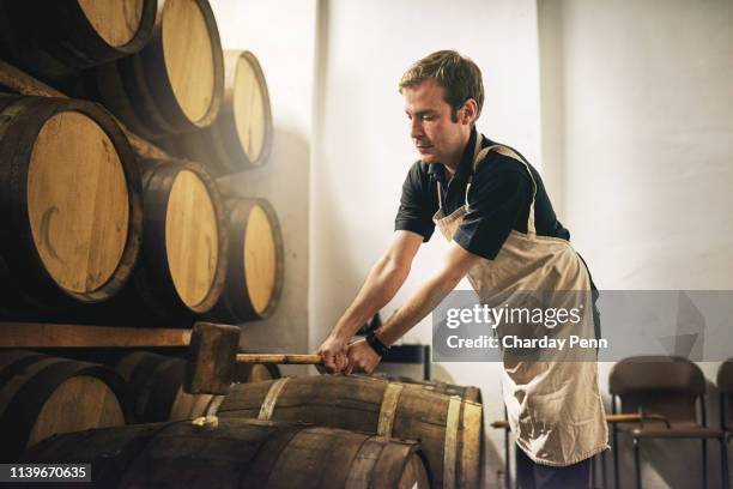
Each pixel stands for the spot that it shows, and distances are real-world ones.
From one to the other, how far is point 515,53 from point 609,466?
9.44ft

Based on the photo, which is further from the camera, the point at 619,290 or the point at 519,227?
the point at 619,290

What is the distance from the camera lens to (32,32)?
185cm

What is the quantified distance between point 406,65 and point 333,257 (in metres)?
1.47

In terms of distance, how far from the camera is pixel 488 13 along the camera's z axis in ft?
14.5

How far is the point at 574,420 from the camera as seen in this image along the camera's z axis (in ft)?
6.94

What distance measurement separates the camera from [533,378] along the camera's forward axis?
2178 mm

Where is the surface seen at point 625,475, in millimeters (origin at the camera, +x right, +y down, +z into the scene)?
(1711, 1522, 4117)

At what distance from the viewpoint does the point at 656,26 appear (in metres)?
4.39

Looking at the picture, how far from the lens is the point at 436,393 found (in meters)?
2.58

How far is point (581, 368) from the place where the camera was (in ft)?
7.03

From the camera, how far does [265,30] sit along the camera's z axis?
434cm

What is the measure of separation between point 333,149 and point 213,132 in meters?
1.31

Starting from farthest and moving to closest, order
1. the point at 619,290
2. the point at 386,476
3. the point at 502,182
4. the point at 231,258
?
1. the point at 619,290
2. the point at 231,258
3. the point at 502,182
4. the point at 386,476

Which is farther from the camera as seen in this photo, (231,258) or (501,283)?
(231,258)

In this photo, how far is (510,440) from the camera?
413cm

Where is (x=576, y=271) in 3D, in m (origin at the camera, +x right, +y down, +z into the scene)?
(0.75, 0.10, 2.23)

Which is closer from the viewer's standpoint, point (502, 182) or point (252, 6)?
point (502, 182)

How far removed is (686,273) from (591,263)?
2.04 ft

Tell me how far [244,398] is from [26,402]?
90 centimetres

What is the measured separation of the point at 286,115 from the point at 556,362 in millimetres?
2758

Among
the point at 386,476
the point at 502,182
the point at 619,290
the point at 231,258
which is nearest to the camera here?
the point at 386,476

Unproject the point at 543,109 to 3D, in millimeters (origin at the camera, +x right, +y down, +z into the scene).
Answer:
(1274, -972, 4500)
